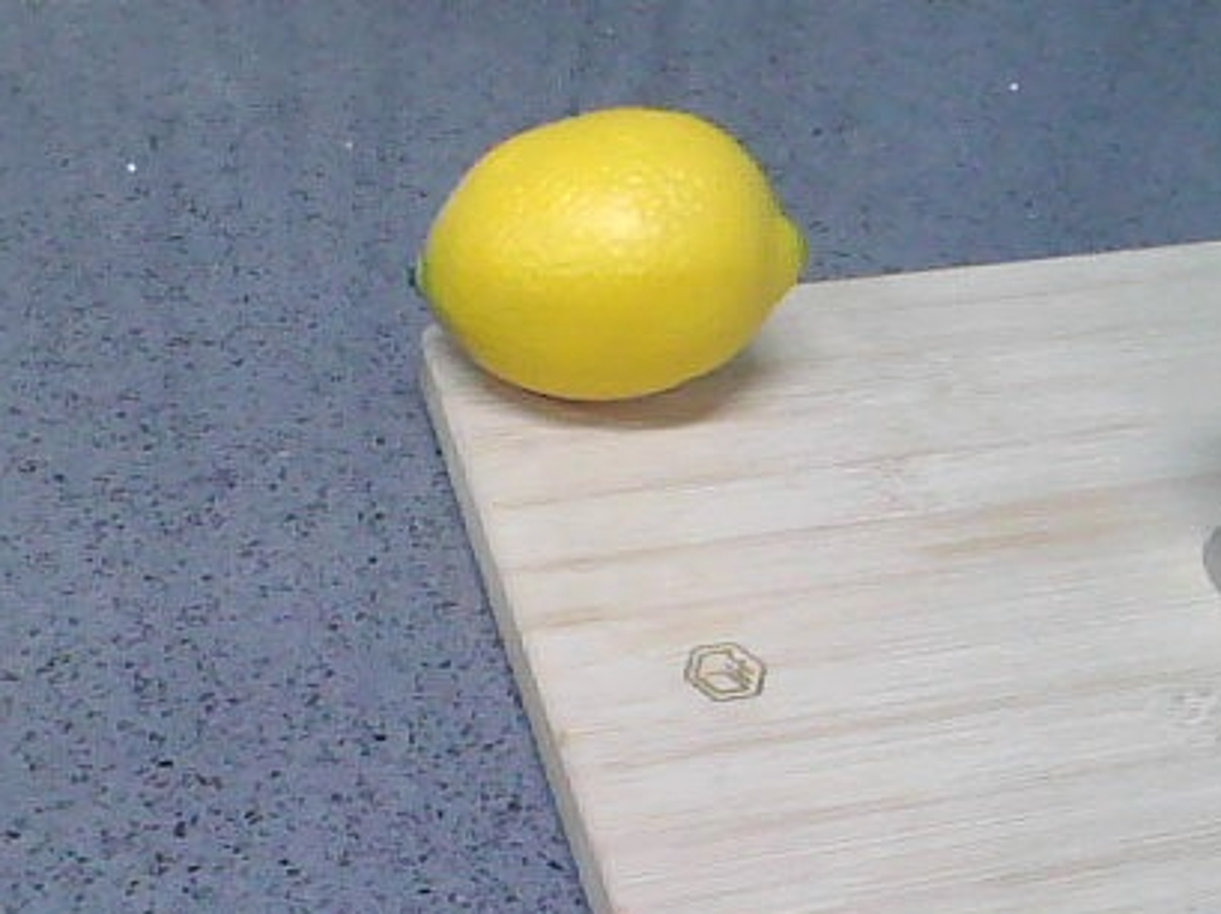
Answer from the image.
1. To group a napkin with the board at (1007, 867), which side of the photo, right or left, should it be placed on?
Right
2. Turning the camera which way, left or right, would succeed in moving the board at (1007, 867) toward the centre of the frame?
Right
